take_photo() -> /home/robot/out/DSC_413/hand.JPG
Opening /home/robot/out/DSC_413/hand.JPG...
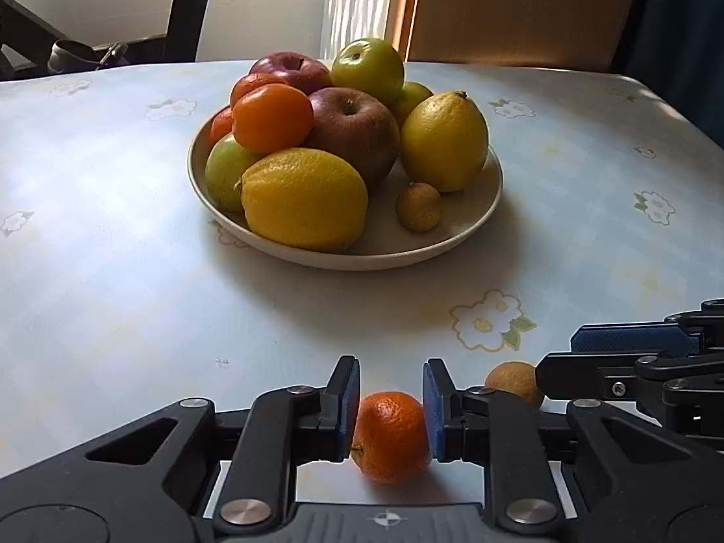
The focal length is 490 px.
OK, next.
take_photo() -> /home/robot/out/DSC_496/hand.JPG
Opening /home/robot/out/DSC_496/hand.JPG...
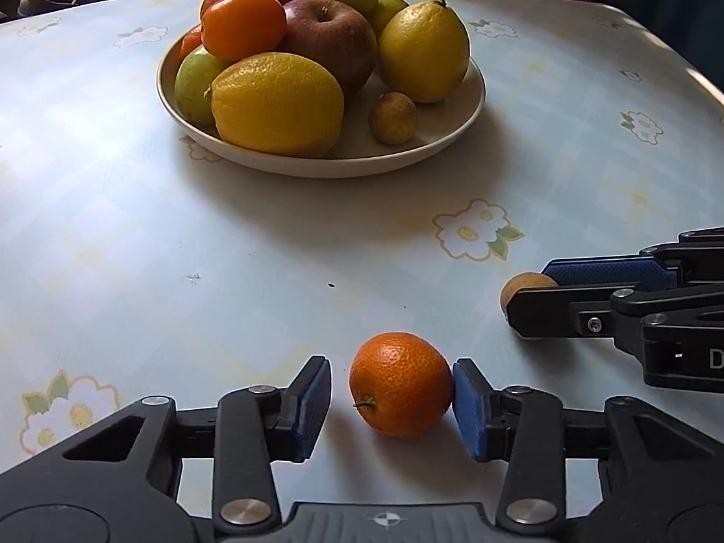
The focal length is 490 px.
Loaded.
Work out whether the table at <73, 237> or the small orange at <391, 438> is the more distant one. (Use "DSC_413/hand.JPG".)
table
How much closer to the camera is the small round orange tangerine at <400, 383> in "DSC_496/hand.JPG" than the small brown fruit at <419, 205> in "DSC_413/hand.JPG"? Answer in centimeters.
13.0
